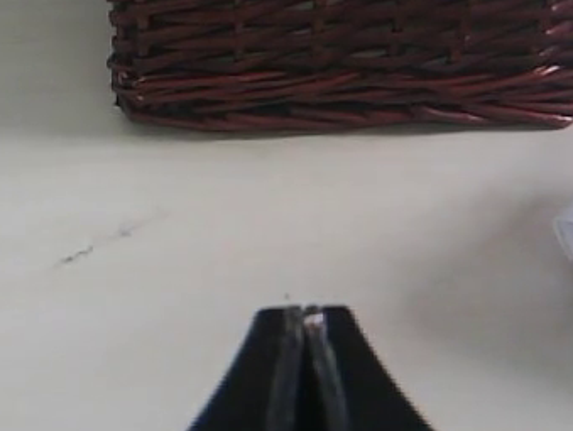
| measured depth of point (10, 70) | 19.4 in. |
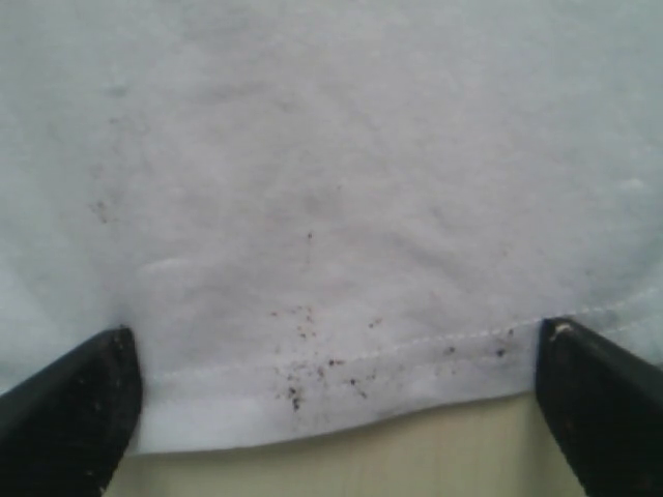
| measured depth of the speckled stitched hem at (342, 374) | 4.9 in. |
